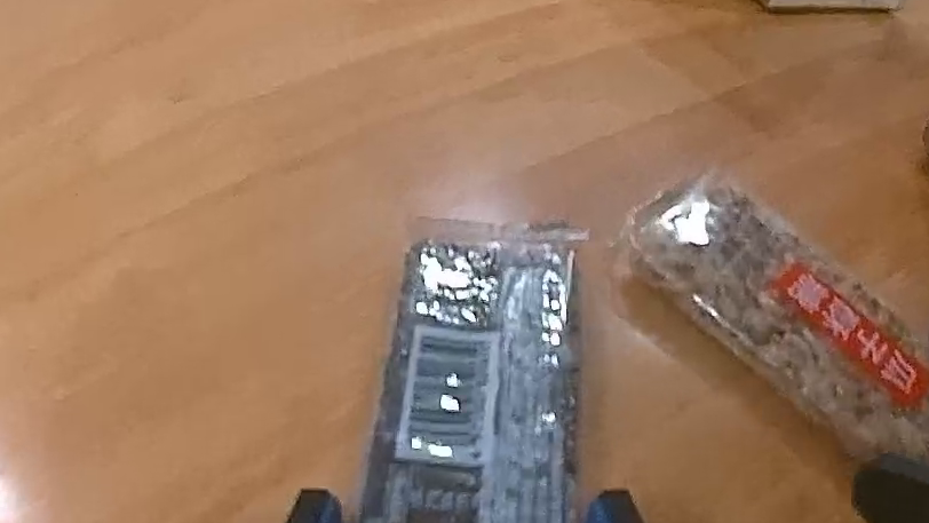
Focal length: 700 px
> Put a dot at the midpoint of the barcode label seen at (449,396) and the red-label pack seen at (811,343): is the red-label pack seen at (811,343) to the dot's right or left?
right
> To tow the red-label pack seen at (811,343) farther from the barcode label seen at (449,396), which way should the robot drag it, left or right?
right
